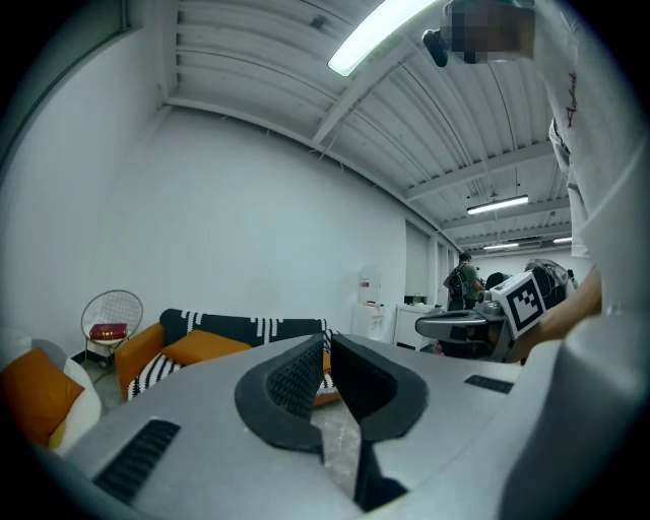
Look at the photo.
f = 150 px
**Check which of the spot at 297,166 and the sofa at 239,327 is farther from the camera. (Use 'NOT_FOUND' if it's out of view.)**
The spot at 297,166.

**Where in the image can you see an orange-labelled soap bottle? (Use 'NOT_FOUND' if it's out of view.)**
NOT_FOUND

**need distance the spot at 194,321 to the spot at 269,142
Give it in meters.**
2.04 m.

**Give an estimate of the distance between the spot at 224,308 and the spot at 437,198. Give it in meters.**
3.82 m.

